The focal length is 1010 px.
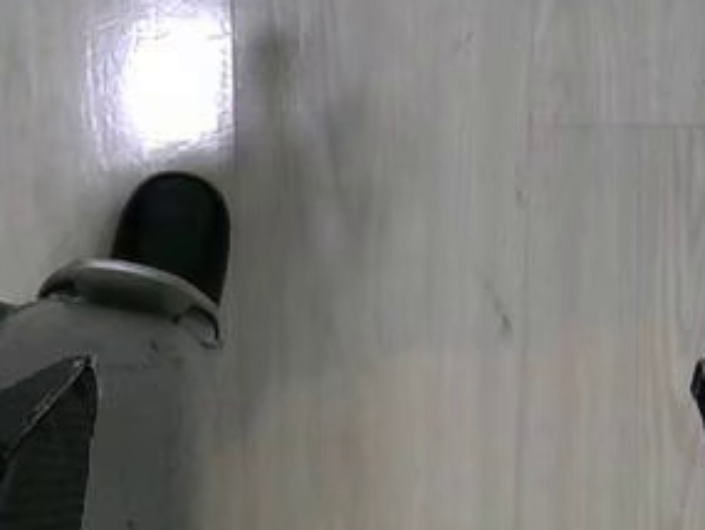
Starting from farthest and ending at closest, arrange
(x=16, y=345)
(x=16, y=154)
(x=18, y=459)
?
(x=16, y=154) > (x=16, y=345) > (x=18, y=459)

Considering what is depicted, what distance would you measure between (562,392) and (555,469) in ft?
0.17

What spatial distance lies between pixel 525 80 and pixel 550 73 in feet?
0.05

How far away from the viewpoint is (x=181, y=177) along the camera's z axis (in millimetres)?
599

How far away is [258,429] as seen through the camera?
645 millimetres

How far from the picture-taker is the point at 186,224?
1.915 feet

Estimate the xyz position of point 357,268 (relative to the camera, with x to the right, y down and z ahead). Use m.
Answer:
(0.003, 0.002, 0.631)

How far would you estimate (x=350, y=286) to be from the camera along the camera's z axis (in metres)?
0.63

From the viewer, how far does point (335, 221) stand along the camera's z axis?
624mm

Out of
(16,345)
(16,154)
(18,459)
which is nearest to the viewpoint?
(18,459)

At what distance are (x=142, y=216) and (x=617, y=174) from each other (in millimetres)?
297

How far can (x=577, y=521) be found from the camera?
682 mm

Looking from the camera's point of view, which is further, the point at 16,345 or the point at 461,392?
the point at 461,392

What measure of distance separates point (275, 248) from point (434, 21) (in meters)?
0.17

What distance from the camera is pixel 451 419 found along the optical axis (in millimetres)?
658

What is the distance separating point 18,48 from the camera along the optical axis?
58.1 centimetres

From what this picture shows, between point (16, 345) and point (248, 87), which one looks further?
point (248, 87)

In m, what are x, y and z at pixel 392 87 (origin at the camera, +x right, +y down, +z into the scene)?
(0.024, -0.108, 0.611)

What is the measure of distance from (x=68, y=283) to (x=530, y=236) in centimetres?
36.0

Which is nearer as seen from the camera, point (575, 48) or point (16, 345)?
point (16, 345)

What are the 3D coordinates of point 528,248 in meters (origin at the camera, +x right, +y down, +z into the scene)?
(0.112, -0.010, 0.642)

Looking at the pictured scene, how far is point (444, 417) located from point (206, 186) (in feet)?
0.71

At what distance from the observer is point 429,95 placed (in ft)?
2.02
